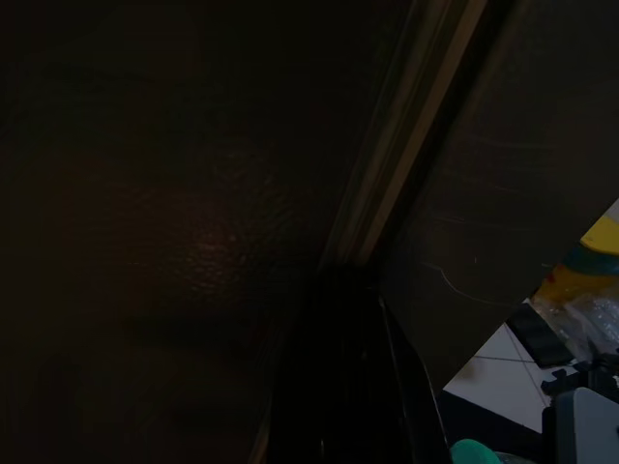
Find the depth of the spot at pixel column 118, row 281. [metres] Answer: 0.092
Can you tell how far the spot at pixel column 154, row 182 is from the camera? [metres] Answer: 0.076
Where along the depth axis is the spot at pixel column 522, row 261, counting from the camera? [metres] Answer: 0.096
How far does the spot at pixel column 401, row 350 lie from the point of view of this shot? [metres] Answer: 0.074
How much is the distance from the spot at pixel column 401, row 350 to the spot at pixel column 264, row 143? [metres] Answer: 0.047
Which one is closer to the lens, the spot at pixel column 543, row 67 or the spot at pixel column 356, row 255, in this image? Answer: spot at pixel column 543, row 67
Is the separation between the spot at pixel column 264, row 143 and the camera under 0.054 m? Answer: No.
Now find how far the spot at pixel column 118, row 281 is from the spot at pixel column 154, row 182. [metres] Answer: 0.031
